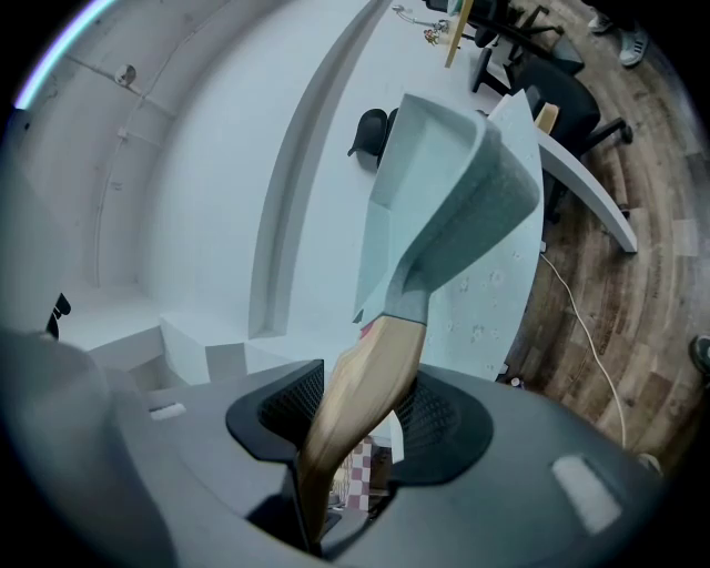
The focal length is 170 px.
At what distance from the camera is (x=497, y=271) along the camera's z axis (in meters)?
0.174

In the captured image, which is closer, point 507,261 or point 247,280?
point 507,261

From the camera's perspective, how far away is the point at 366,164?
2.522 ft

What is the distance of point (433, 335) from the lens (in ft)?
0.918

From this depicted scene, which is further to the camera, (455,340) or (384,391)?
(455,340)

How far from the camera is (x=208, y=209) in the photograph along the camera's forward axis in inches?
25.26

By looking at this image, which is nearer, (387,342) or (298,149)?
(387,342)

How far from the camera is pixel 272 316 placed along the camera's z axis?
86.7 cm

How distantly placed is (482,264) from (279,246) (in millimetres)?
863

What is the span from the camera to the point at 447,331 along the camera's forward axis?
245mm

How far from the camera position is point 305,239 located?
0.817 meters

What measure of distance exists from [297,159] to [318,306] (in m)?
0.809

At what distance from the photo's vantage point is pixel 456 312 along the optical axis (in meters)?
0.236

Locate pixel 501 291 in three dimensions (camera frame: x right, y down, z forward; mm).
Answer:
(171, 11, 162)

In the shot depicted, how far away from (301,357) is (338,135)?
1192mm

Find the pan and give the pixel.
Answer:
(444, 211)

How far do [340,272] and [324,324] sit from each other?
0.294m

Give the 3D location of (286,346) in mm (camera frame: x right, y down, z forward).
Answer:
(-374, 344, 816)
